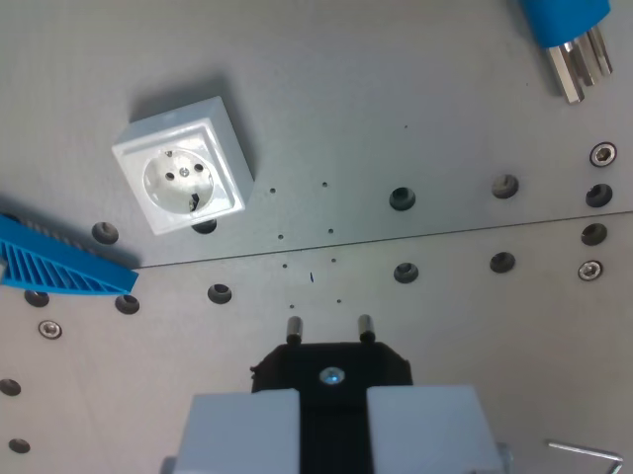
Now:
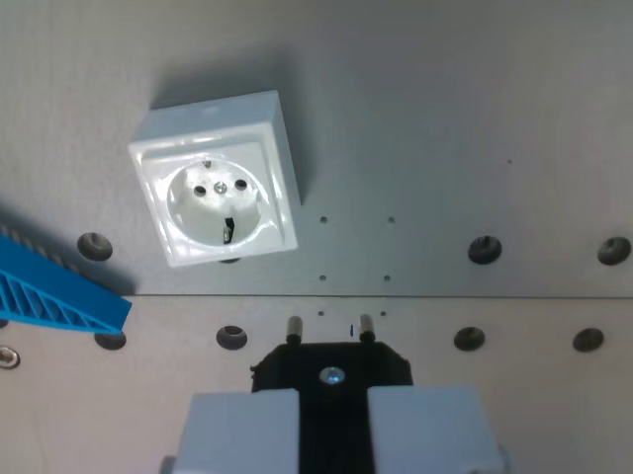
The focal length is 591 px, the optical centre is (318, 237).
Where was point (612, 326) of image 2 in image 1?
[519, 249]
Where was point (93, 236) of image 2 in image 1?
[103, 225]
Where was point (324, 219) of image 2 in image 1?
[273, 190]
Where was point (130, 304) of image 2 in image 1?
[137, 274]
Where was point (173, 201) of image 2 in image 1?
[149, 185]
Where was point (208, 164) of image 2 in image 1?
[169, 153]
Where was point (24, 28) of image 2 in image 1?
[32, 75]
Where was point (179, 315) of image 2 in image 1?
[176, 280]
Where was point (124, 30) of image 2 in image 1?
[102, 67]
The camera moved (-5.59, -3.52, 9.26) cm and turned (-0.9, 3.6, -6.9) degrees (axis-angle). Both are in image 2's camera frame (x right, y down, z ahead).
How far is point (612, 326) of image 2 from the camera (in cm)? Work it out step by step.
Match in image 1: (519, 249)
Lens distortion: small
Without the rotation = (519, 249) rotated by (0.9, -3.6, 6.9) degrees = (476, 261)
Parallax in x = 476 - 612 = -136 px
Pixels from centre = 476 - 318 = 158 px
Depth = (focal length * move right - pixels from centre * move ahead) / parallax = (591 * (-5.59) - 158 * 9.26) / (-136) = (-3303.69 - 1463.08) / (-136) = -4766.77 / (-136) = 35.0 cm
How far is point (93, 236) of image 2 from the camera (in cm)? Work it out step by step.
Match in image 1: (103, 225)
Lens distortion: small
Without the rotation = (103, 225) rotated by (0.9, -3.6, 6.9) degrees = (63, 187)
Parallax in y = 187 - 236 = -49 px
Pixels from centre = 187 - 237 = -50 px
Depth = (focal length * move down - pixels from centre * move ahead) / parallax = (591 * (-3.52) - (-50) * 9.26) / (-49) = (-2080.32 - (-463)) / (-49) = -1617.32 / (-49) = 33.0 cm
